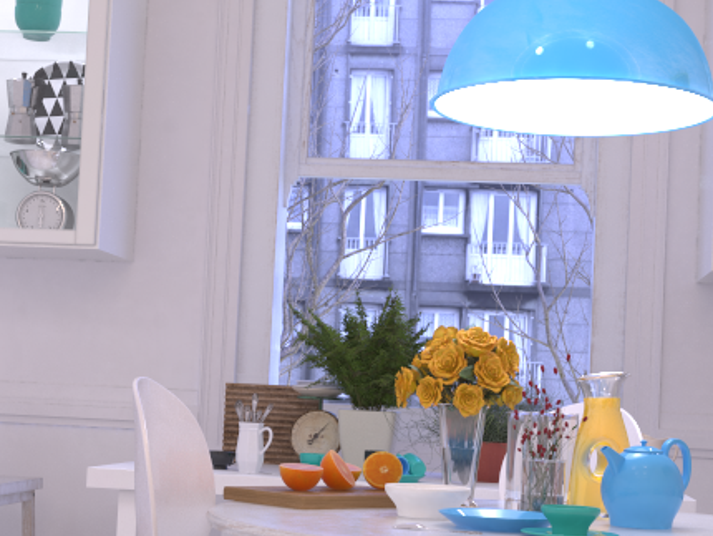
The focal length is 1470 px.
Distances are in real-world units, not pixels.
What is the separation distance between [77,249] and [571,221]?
13.3 ft

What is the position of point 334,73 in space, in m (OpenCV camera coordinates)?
(-0.07, -0.64, 4.92)

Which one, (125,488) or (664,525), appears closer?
(664,525)

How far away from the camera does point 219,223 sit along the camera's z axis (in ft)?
15.6

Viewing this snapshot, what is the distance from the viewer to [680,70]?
8.87 feet

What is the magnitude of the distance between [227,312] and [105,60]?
0.89 meters

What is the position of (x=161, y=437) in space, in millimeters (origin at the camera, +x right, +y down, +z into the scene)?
(-337, 293, 2535)

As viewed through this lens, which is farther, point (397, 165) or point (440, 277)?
point (440, 277)

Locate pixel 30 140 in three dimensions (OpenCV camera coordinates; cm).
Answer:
(-98, -38, 445)

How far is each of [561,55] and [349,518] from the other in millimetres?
920

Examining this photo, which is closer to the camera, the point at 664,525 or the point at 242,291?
the point at 664,525

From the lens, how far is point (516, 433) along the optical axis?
2.68 m

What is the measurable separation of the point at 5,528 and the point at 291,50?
1829mm

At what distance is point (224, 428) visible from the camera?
14.4 feet

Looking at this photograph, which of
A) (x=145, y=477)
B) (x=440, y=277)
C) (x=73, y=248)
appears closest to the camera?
(x=145, y=477)

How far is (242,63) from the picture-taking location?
4.81 m

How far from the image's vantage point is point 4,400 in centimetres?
477

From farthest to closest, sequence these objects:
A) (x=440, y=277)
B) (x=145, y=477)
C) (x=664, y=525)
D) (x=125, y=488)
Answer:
(x=440, y=277)
(x=125, y=488)
(x=664, y=525)
(x=145, y=477)

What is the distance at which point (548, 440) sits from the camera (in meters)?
2.65

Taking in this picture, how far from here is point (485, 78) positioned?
2722mm

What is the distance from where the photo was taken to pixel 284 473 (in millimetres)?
2621

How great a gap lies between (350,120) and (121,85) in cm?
77

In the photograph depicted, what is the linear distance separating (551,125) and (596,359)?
1.59 m
